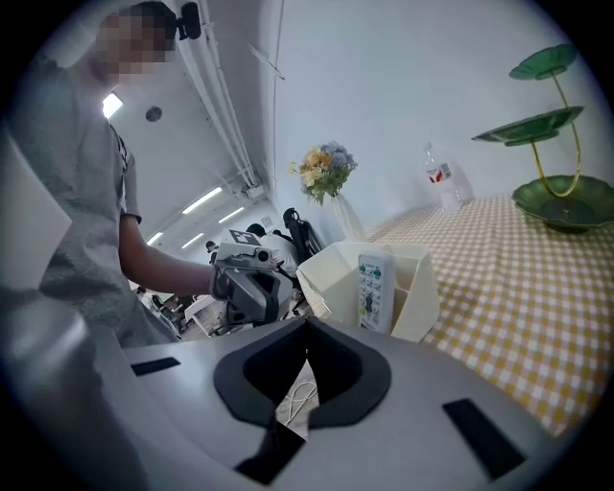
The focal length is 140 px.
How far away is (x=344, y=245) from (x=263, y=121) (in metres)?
2.22

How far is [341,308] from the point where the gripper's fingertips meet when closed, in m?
0.09

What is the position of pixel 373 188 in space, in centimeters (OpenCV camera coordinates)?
(37.2, -33.6, 73.8)

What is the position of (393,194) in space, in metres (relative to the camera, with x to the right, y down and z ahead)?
(0.429, -0.268, 0.633)

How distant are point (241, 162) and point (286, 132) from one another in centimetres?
191.3

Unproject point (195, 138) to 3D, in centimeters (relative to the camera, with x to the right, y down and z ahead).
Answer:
(-206.1, -201.5, 187.3)

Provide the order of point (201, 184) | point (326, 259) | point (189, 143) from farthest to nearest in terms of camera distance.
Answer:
point (201, 184)
point (189, 143)
point (326, 259)

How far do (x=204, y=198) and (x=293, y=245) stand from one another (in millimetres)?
2974

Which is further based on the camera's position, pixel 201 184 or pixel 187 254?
pixel 187 254

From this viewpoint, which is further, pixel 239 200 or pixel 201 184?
pixel 239 200

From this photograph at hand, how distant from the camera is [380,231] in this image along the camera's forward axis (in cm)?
54.8

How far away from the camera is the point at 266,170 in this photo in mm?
3183

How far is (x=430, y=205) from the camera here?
47.4 centimetres

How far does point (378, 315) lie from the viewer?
13.2 centimetres

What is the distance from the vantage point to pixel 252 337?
72mm

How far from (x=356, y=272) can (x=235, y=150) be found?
296.8 centimetres

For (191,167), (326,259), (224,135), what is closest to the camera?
(326,259)

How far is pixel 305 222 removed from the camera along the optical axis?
2649 millimetres

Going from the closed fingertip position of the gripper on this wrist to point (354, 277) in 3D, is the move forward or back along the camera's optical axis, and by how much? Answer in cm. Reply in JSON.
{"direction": "forward", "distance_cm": 7.4}

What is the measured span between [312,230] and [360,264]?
96.33 inches

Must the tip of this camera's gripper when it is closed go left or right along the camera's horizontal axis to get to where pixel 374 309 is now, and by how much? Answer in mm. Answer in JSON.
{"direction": "right", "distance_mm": 77}

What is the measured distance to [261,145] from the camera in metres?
2.32

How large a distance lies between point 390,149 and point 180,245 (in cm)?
581.6

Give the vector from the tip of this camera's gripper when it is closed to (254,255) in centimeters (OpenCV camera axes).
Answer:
(-8.0, -4.1, 12.5)

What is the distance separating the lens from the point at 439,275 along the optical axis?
0.633 ft

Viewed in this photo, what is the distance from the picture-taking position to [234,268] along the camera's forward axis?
19.5 cm

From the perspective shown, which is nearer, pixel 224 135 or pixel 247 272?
pixel 247 272
